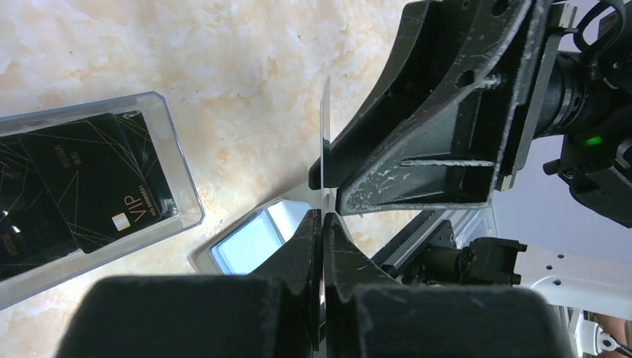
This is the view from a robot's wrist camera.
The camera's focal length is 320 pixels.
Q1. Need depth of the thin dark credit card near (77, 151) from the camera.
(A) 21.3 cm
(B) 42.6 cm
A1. A

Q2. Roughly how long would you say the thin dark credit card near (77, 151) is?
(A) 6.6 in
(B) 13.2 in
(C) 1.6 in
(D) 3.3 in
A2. D

